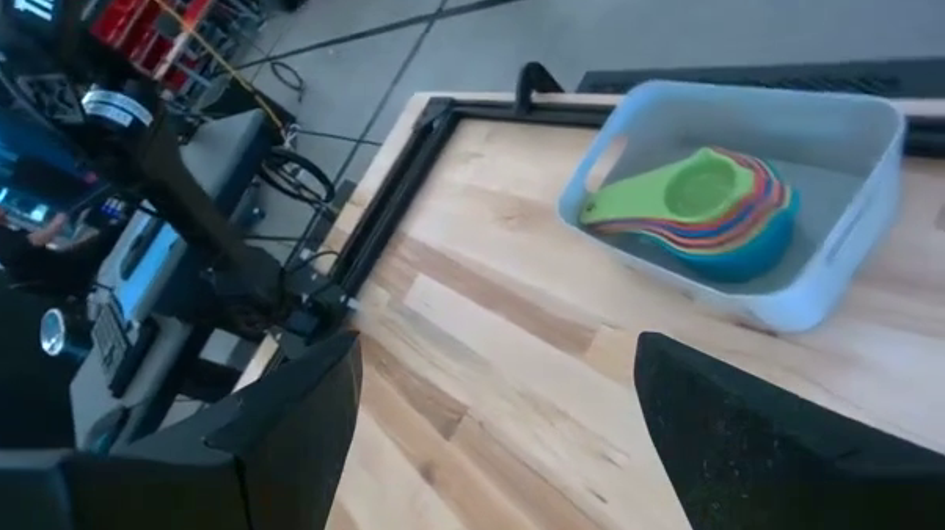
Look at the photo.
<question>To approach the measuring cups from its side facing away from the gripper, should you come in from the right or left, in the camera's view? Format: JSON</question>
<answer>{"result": "right"}</answer>
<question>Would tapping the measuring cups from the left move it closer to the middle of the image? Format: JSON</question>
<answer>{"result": "no"}</answer>
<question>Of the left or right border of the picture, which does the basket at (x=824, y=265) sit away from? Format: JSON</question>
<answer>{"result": "left"}</answer>
